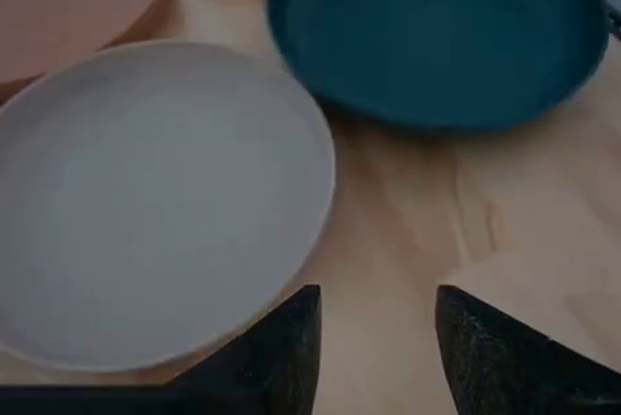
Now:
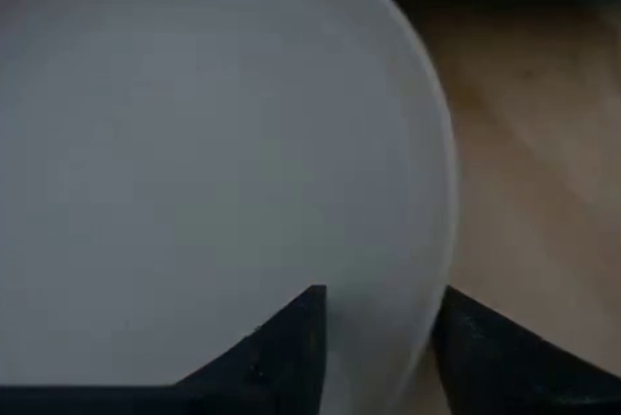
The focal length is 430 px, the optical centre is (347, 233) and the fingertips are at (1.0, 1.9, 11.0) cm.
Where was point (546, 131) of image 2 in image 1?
[404, 201]
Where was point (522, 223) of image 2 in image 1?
[381, 247]
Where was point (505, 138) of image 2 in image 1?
[383, 202]
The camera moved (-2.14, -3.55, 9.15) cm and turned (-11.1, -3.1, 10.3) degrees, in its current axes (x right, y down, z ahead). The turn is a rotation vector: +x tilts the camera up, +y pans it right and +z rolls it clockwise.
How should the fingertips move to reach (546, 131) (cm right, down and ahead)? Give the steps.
In image 1: (404, 201)
Lens distortion: small
Without the rotation = (404, 201) rotated by (11.1, 3.1, -10.3) degrees = (416, 102)
Shift in x = 416 - 546 = -130 px
Pixels from centre = 416 - 347 = 69 px
Depth = (focal length * move right - pixels from centre * move ahead) / shift = (430 * (-2.14) - 69 * 9.15) / (-130) = (-920.2 - 631.35) / (-130) = -1551.55 / (-130) = 11.9 cm
Right of the camera = (x - centre x) * depth / focal length = (546 - 347) * 11.9 / 430 = 5.5 cm
Down from the camera = (y - centre y) * depth / focal length = (131 - 233) * 11.9 / 430 = -2.8 cm
From the fingertips = (right, down, depth) - fingertips = (5.5, -2.8, 11.9) - (1.0, 1.9, 11.0) = (4.5, -4.7, 0.9) cm
If I closed now, would that point be between the fingertips? no
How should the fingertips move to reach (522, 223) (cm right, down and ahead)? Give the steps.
In image 1: (381, 247)
Lens distortion: small
Without the rotation = (381, 247) rotated by (11.1, 3.1, -10.3) degrees = (400, 155)
Shift in x = 400 - 522 = -122 px
Pixels from centre = 400 - 347 = 53 px
Depth = (focal length * move right - pixels from centre * move ahead) / shift = (430 * (-2.14) - 53 * 9.15) / (-122) = (-920.2 - 484.95) / (-122) = -1405.15 / (-122) = 11.5 cm
Right of the camera = (x - centre x) * depth / focal length = (522 - 347) * 11.5 / 430 = 4.7 cm
Down from the camera = (y - centre y) * depth / focal length = (223 - 233) * 11.5 / 430 = -0.3 cm
From the fingertips = (right, down, depth) - fingertips = (4.7, -0.3, 11.5) - (1.0, 1.9, 11.0) = (3.7, -2.2, 0.5) cm
If I closed now, would that point be between the fingertips? no
